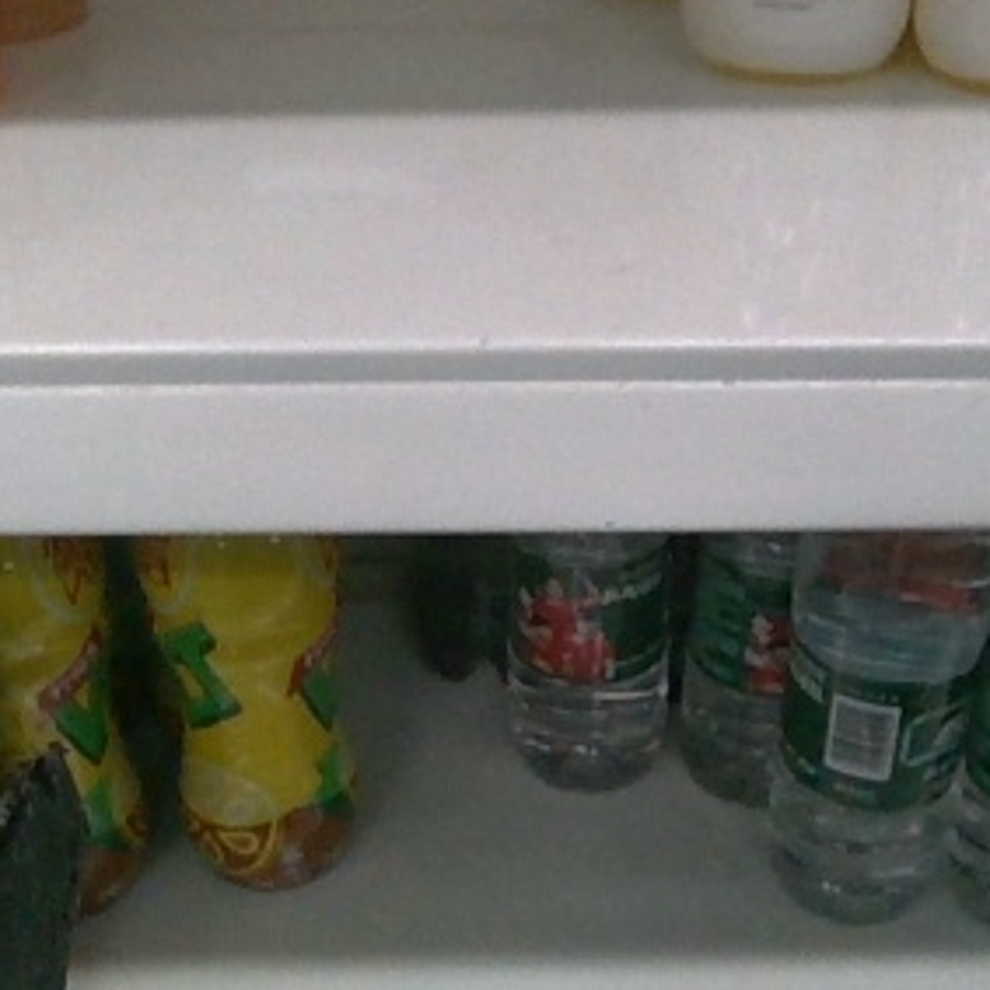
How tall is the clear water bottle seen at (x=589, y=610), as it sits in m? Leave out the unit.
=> 0.117
